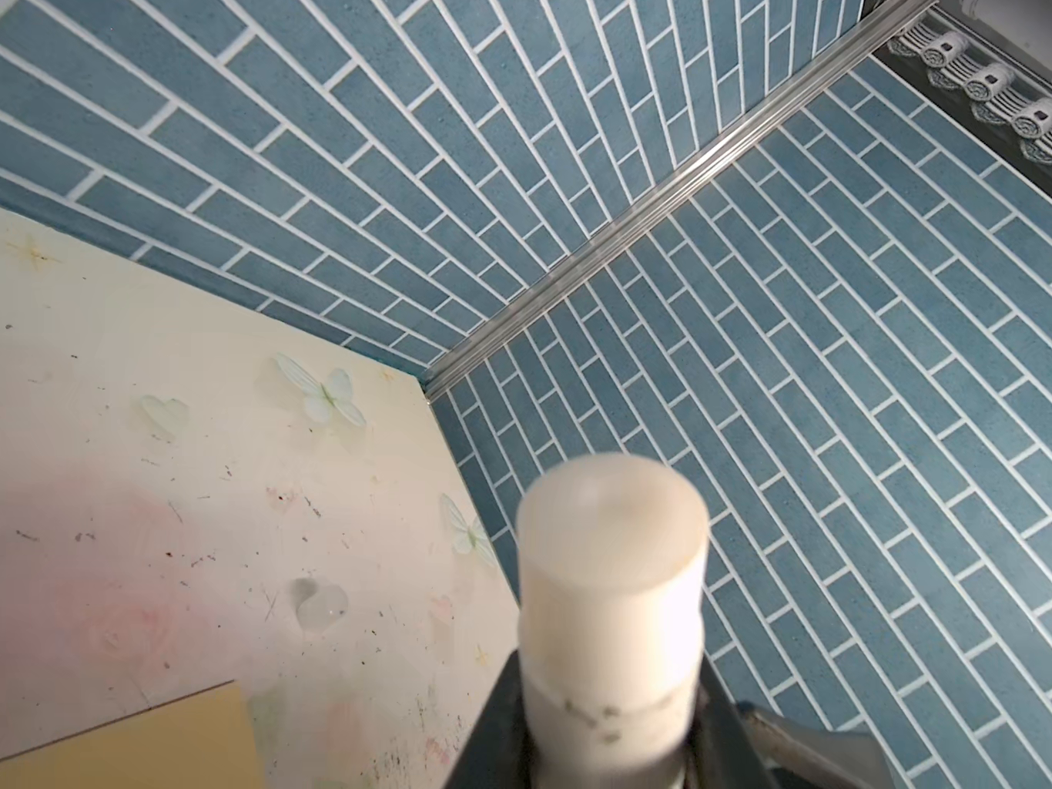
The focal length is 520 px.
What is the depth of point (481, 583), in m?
0.628
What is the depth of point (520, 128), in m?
0.584
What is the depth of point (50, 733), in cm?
23.9
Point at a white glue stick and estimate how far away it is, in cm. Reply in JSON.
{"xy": [614, 736], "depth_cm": 6.2}
